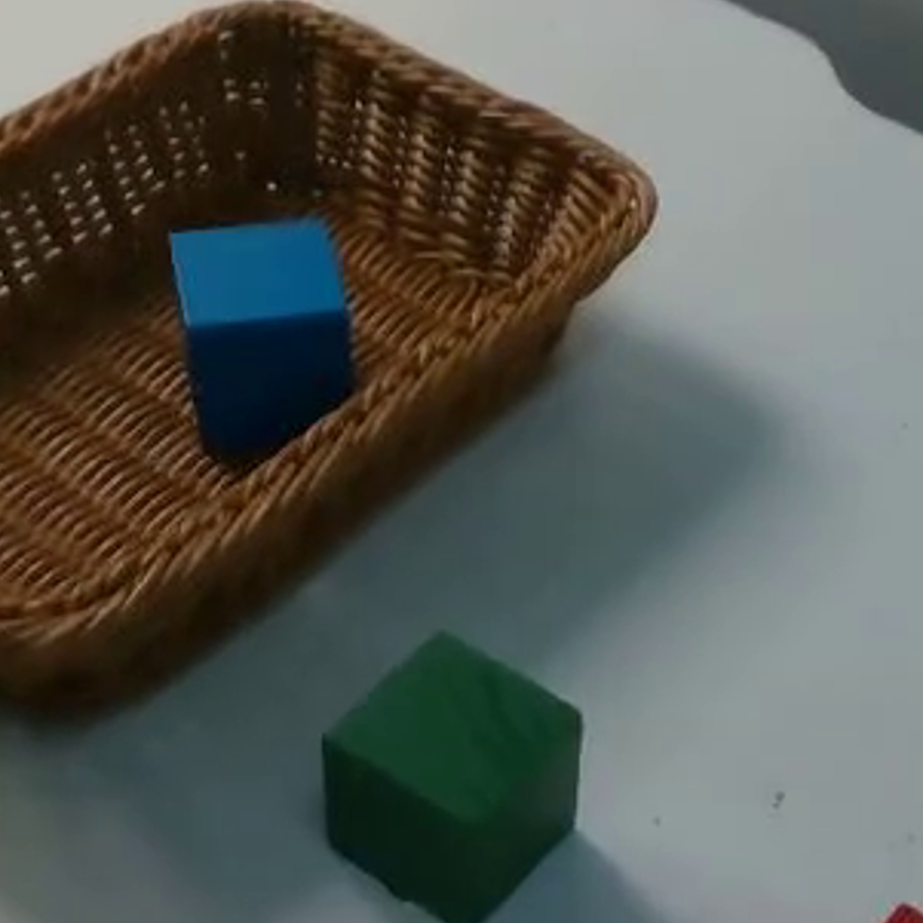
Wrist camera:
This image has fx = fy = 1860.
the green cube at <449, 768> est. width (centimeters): 6.6
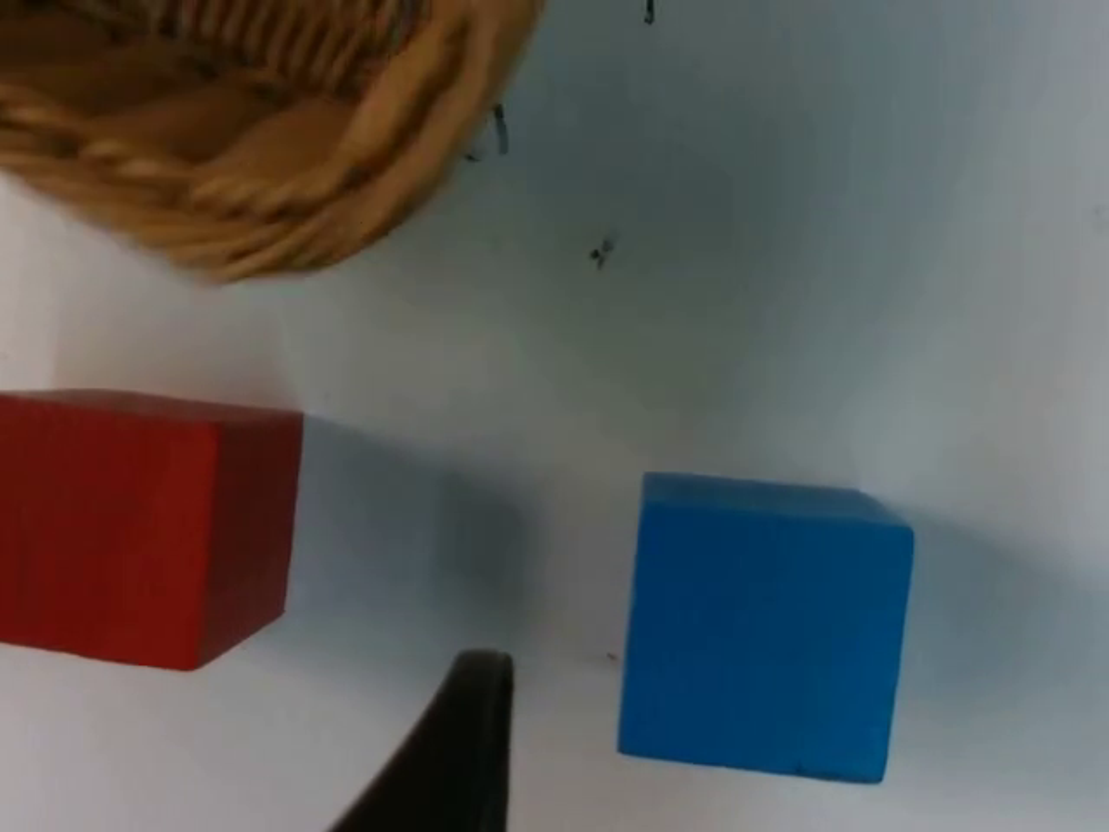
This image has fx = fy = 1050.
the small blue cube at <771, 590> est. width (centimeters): 4.9
